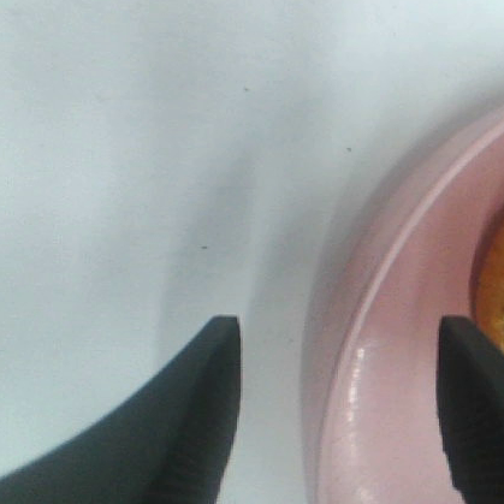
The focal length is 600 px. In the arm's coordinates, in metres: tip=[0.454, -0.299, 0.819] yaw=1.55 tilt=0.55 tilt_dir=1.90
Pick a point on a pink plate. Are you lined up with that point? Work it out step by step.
Pink plate: pixel (374, 458)
Going straight down, the gripper lands at: (238, 281)
Error right in the image ≈ 0.043 m
Error up in the image ≈ -0.065 m
Image right, in the arm's axes = (cos(yaw), sin(yaw)) = (cos(1.55), sin(1.55)) = (0.021, 1.000)
Image up, in the arm's axes = (-sin(yaw), cos(yaw)) = (-1.000, 0.021)
Move = error right * image right + error up * image up = 0.043 * (0.021, 1.000) + (-0.065) * (-1.000, 0.021) = (0.066, 0.042) m
Target = tip + move = (0.454, -0.299) + (0.066, 0.042) = (0.520, -0.257) m
Length of the move = sqrt(0.066^2 + 0.042^2) = 0.078 m
Lined up (within 0.02 m)? 0.078 >= 0.02, so no
